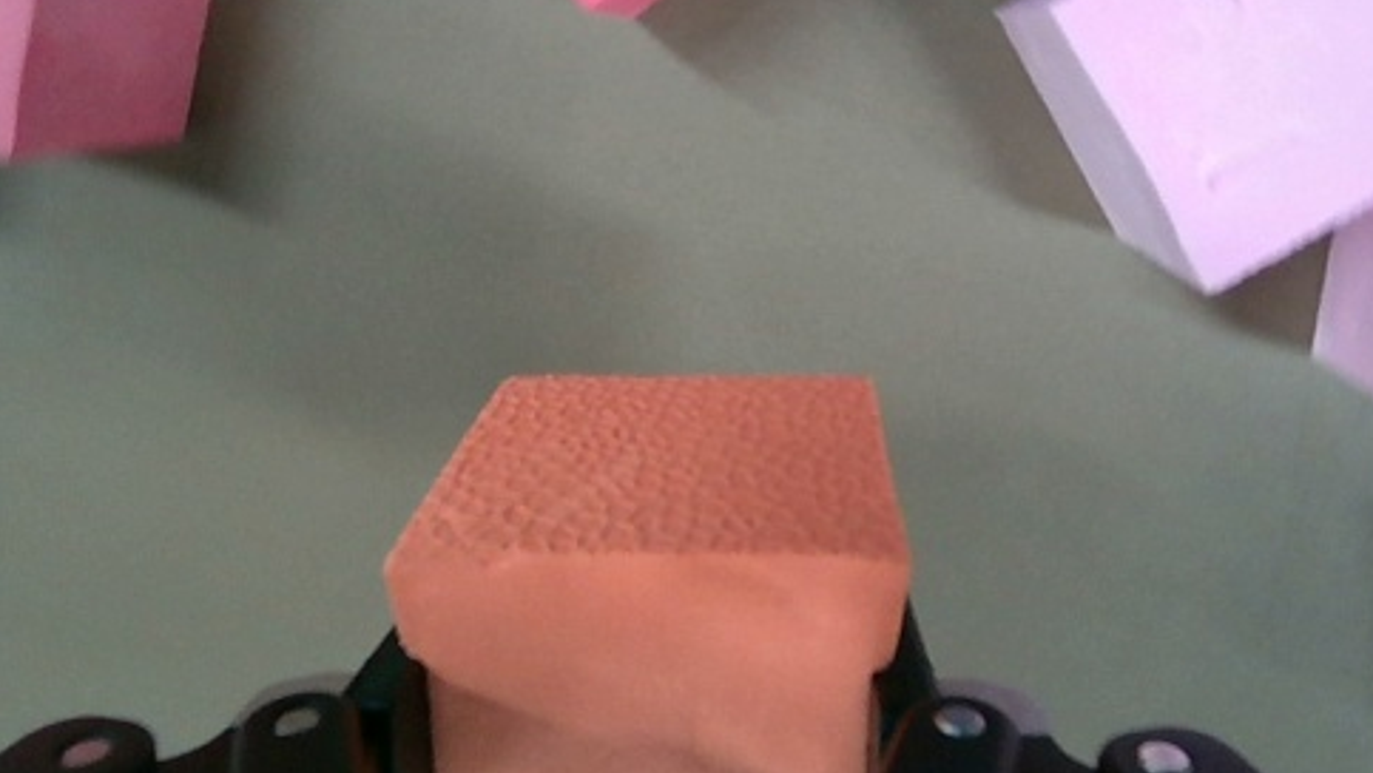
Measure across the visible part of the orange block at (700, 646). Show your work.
Real size ≈ 5.8 cm
Edge pixels: (407, 646), (894, 646)
Size in pixels = 894 − 407 = 487 px
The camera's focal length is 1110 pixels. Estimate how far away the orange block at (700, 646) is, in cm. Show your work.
Distance from the camera = focal length × real size ÷ size in pixels = 1110 × 5.8 ÷ 487 = 13.2 cm
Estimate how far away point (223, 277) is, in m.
0.283
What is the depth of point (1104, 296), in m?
0.269
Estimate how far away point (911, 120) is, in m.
0.264
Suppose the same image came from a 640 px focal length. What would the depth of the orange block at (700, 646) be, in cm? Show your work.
Distance from the camera = focal length × real size ÷ size in pixels = 640 × 5.8 ÷ 487 = 7.6 cm
